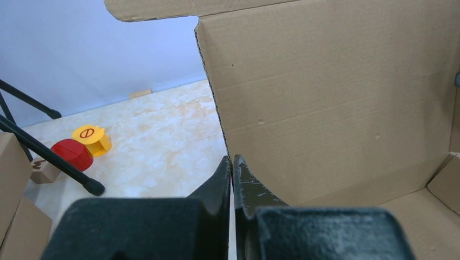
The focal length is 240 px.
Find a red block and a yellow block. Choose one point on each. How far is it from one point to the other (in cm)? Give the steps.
Red block: pixel (68, 148), depth ≈ 37.3 cm
Yellow block: pixel (90, 135), depth ≈ 39.4 cm
Offset in the image plane ≈ 3.1 cm
Depth offset = 39.4 − 37.3 = 2.1 cm
Total distance = √(offset in the image plane² + depth offset²) = √(3.1² + 2.1²) = 3.7 cm
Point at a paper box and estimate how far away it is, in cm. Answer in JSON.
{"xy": [14, 163], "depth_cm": 26.5}
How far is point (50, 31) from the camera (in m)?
0.424
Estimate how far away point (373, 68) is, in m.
0.203
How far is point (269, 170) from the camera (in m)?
0.216
